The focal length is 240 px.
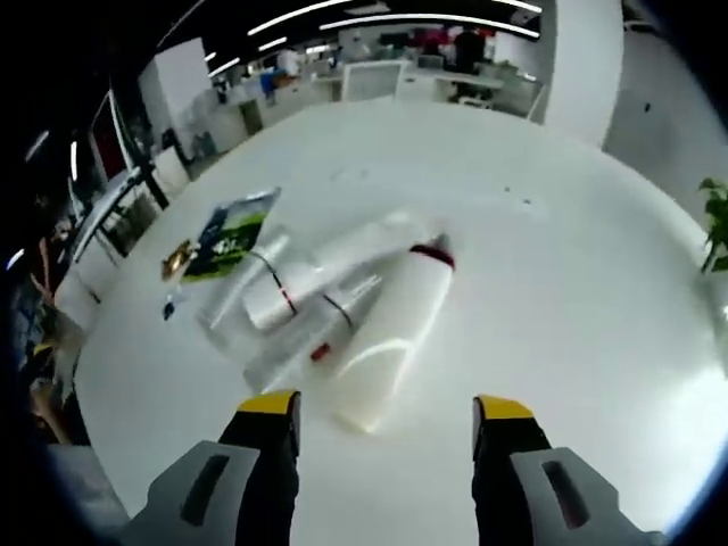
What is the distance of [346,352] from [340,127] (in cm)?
53.4

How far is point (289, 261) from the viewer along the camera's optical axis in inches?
7.81

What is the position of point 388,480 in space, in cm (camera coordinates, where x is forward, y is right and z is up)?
(11.7, 0.6, -12.5)

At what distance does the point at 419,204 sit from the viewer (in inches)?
10.53

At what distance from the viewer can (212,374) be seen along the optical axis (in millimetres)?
163

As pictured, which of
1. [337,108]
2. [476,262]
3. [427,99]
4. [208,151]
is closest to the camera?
[476,262]

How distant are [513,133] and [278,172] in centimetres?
54.2

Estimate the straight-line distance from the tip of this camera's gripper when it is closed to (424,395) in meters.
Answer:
0.04

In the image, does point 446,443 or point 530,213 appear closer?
point 446,443

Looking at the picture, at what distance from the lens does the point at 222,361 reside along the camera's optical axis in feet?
0.56

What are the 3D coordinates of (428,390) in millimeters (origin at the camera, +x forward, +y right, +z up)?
(151, 33, -72)

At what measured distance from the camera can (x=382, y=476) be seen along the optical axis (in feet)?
0.39

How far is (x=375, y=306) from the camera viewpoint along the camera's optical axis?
6.14 inches

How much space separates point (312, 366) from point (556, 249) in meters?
0.27

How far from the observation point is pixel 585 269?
19.7 cm

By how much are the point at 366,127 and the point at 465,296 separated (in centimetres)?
45.8

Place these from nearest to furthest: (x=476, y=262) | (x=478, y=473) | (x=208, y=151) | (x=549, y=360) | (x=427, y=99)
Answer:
(x=478, y=473) → (x=549, y=360) → (x=476, y=262) → (x=427, y=99) → (x=208, y=151)

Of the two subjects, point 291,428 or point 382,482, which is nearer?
point 291,428

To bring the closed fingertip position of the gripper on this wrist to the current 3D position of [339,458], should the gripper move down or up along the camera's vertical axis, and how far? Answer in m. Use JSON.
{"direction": "down", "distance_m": 0.059}

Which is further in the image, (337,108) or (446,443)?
(337,108)

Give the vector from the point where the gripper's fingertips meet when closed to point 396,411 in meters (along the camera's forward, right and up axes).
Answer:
(0.017, 0.000, -0.029)

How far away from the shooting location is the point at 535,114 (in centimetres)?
154.6

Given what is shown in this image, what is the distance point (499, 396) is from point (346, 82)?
1632mm

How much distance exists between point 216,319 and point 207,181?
0.44 m

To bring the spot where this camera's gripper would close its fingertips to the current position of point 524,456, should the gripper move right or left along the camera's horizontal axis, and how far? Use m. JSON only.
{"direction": "right", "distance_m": 0.034}

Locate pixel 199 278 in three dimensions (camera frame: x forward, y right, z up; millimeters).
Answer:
(230, -216, 8)

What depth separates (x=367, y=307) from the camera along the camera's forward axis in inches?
6.46
